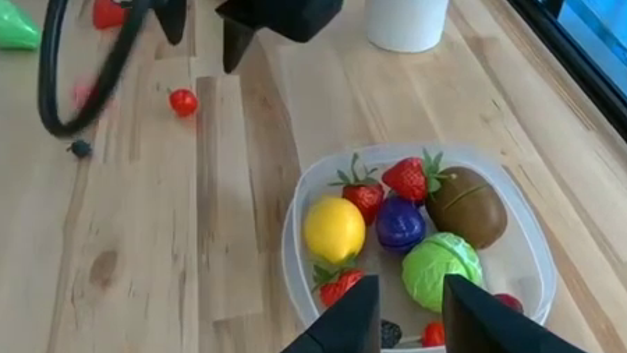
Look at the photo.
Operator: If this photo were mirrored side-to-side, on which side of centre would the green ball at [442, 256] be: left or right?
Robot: left
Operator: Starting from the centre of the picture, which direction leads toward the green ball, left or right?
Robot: right
